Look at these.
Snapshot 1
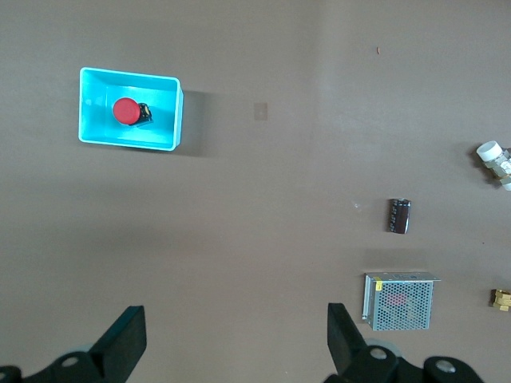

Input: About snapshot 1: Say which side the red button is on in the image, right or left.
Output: Left.
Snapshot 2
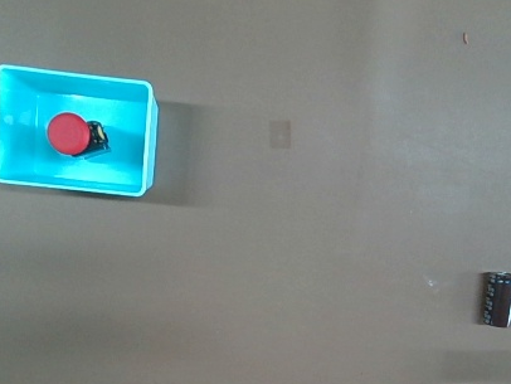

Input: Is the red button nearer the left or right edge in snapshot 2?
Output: Left.
